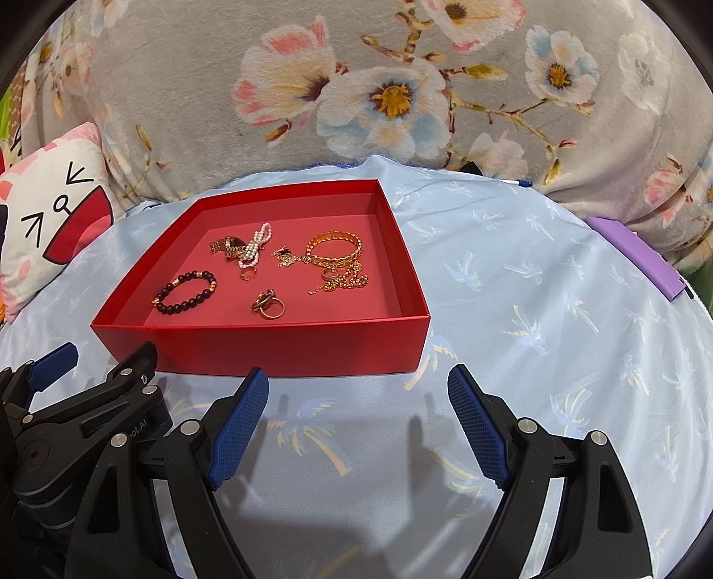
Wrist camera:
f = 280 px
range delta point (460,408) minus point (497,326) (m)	-0.101
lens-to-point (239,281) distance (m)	0.249
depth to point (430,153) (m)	0.433
